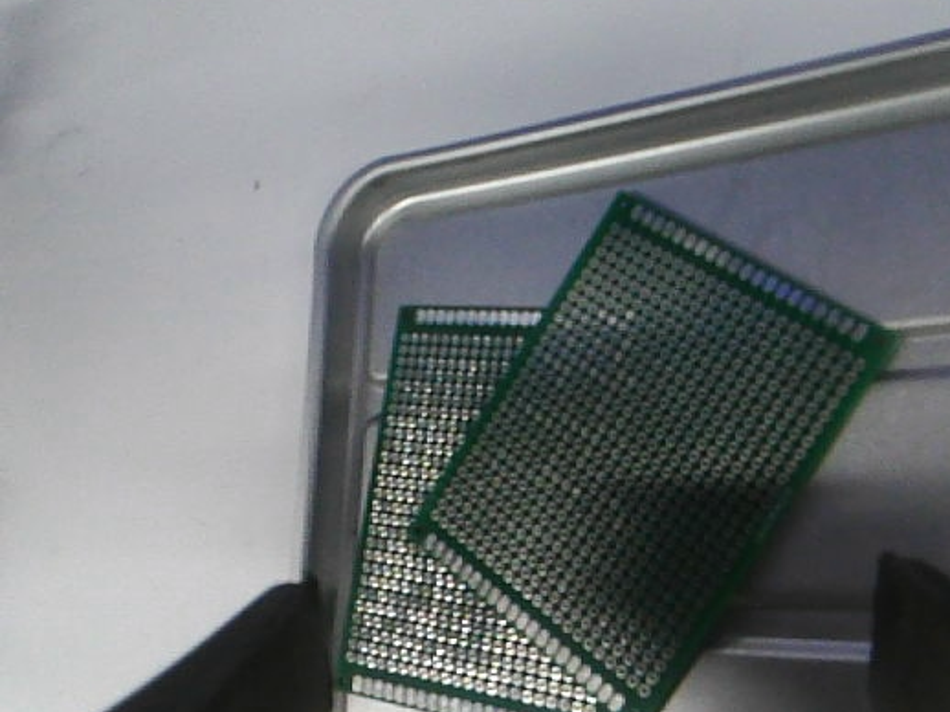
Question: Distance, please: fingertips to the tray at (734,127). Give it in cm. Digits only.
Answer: 10.2

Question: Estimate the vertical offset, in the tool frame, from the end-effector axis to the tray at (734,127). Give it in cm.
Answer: up: 5.7

